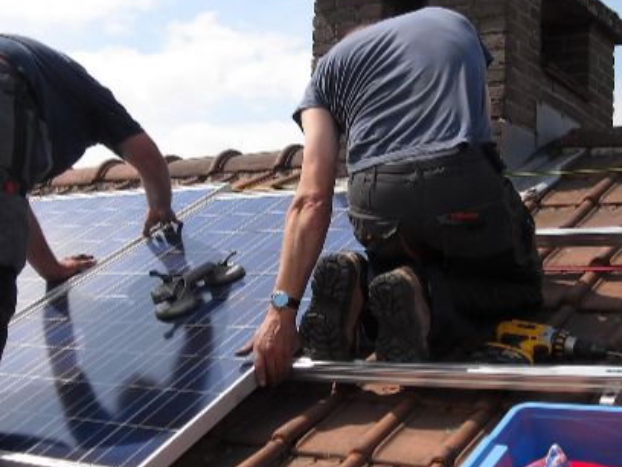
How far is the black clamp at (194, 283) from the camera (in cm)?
432.4
